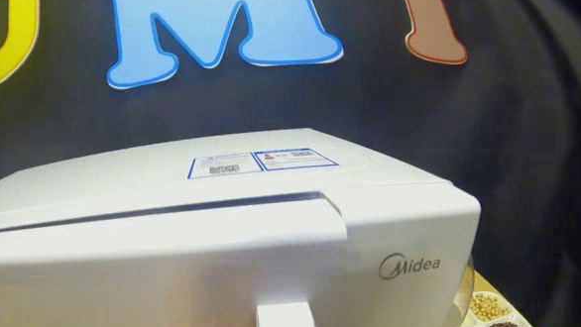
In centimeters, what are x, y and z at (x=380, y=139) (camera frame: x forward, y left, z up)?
(49.7, -14.0, 4.9)

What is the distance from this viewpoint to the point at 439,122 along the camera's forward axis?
50.7 cm

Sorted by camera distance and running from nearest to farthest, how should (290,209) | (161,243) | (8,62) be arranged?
(161,243) → (290,209) → (8,62)

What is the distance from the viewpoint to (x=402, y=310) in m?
0.127

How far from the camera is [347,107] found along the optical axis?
1.586ft

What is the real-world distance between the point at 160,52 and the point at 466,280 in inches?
19.09

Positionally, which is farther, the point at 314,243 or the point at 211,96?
the point at 211,96

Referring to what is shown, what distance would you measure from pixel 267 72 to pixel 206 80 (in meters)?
0.087

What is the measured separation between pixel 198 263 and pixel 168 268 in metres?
0.011

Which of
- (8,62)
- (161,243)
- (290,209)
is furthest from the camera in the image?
(8,62)

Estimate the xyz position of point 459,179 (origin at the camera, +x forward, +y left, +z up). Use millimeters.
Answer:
(527, -304, -9)

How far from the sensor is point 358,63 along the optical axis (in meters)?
0.476

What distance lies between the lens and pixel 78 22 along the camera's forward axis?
41.7cm

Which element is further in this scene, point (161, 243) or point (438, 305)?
point (438, 305)

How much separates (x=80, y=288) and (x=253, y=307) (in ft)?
0.218

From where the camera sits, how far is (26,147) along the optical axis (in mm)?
430

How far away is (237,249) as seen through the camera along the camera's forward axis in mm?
101

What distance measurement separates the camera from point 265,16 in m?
0.448

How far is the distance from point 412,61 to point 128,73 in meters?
0.440

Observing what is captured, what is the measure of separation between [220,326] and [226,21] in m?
0.468

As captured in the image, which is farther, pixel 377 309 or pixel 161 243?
pixel 377 309

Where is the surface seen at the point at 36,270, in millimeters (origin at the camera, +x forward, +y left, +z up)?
(86, 92, -40)

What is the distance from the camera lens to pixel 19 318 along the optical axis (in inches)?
3.45
